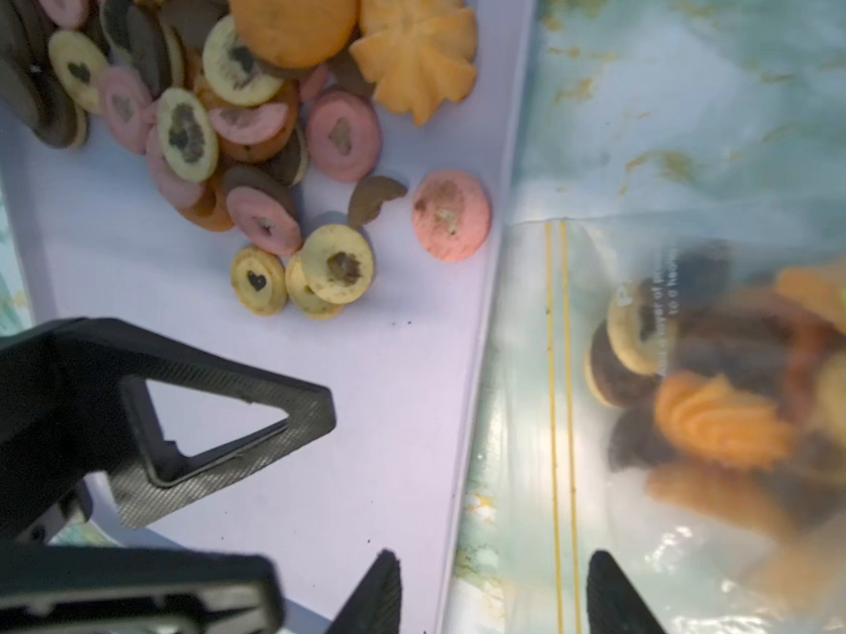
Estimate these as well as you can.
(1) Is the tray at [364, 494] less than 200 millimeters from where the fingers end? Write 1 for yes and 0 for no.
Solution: 1
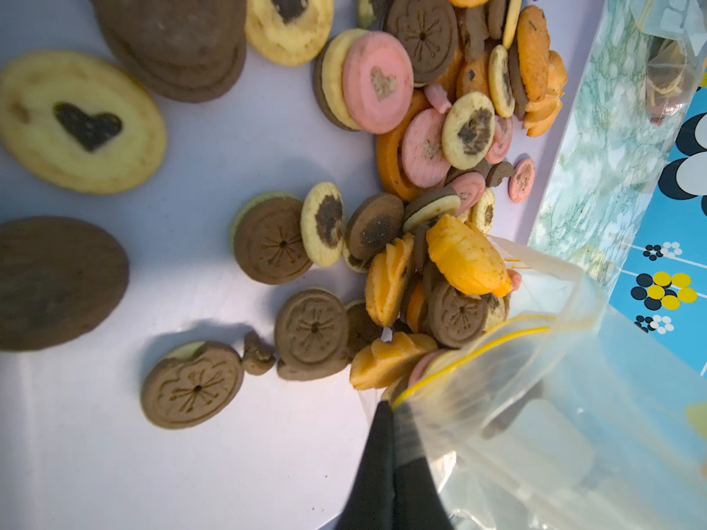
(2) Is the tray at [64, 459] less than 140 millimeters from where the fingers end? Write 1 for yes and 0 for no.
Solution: 1
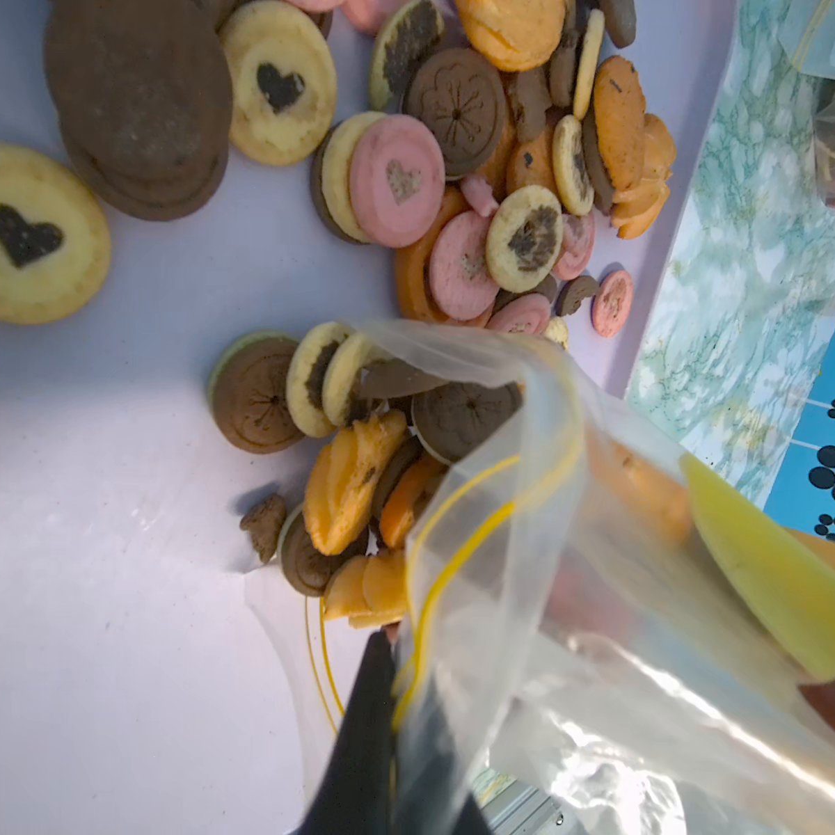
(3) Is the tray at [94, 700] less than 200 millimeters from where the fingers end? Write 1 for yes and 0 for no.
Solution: 1
